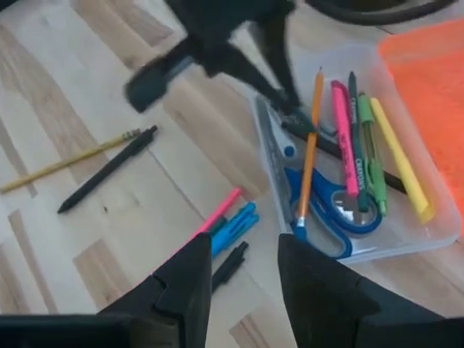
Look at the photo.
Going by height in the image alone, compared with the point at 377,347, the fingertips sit higher.
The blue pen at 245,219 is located 20.9 cm from the end effector's fingertips.
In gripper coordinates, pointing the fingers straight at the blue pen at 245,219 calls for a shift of 2.0 cm right and 8.3 cm down.
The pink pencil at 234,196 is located 22.6 cm from the end effector's fingertips.
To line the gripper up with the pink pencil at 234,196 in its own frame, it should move 1.0 cm right and 6.9 cm down.
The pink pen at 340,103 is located 27.7 cm from the end effector's fingertips.
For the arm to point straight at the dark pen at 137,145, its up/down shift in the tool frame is 3.3 cm down.
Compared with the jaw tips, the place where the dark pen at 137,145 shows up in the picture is higher.
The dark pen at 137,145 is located 29.7 cm from the end effector's fingertips.
